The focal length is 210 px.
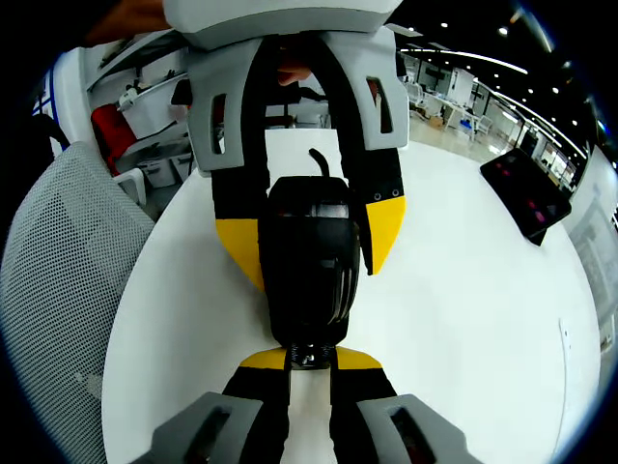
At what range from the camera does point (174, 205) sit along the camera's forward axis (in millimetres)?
227

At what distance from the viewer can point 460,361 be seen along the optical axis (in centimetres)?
11.4

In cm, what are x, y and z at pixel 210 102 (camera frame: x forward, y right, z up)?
(6.6, -4.5, 6.4)

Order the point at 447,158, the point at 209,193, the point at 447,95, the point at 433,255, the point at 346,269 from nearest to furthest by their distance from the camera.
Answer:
the point at 346,269 → the point at 433,255 → the point at 209,193 → the point at 447,158 → the point at 447,95

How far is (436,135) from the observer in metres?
2.42

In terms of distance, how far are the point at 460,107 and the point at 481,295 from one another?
14.816 ft

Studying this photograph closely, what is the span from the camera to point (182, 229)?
19.8cm

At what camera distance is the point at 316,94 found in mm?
781

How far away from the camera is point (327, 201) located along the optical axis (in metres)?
0.09

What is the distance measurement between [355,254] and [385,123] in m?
0.07

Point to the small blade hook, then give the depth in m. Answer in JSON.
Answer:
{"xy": [309, 355], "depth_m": 0.108}

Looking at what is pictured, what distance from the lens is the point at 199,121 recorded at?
70 millimetres

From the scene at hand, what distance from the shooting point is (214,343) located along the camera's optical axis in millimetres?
127

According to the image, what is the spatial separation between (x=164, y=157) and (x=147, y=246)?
134.5 cm

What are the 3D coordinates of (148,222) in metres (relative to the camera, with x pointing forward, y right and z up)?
(0.200, -0.209, 0.030)

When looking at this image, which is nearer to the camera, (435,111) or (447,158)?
(447,158)

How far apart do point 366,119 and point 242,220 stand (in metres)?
0.07

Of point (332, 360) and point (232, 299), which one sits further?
point (232, 299)
